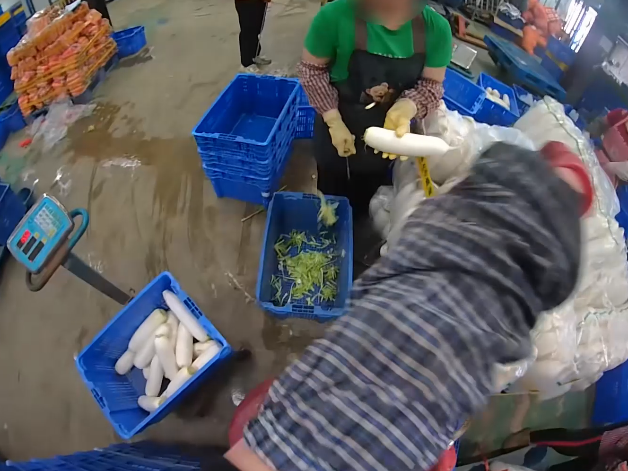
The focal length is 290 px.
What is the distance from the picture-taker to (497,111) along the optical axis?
7.349 feet

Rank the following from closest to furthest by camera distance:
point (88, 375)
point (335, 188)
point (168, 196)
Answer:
1. point (88, 375)
2. point (335, 188)
3. point (168, 196)

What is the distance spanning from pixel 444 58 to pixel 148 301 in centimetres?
139.9

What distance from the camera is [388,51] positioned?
0.71 m

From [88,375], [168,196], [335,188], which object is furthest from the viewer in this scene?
[168,196]

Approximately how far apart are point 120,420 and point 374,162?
5.224 ft

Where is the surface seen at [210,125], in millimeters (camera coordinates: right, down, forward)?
(-557, -605, 1429)

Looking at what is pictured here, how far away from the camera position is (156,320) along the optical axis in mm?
1077

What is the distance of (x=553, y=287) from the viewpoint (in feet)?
0.41

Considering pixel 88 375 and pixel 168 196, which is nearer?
pixel 88 375

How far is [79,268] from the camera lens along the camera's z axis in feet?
2.81

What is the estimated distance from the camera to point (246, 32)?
2.18m

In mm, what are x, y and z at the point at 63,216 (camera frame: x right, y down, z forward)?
(-808, -79, 678)

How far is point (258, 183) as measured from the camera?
1572 mm

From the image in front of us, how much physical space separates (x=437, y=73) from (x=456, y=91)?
2.976 ft

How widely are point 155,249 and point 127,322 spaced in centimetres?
73.2

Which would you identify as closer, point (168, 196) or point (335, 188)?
point (335, 188)

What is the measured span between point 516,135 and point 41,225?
1544 millimetres

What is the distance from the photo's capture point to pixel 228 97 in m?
1.59

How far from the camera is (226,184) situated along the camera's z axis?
1.64 metres

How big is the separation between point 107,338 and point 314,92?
48.98 inches

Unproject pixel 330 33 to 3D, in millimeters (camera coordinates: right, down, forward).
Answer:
(53, -601, 707)
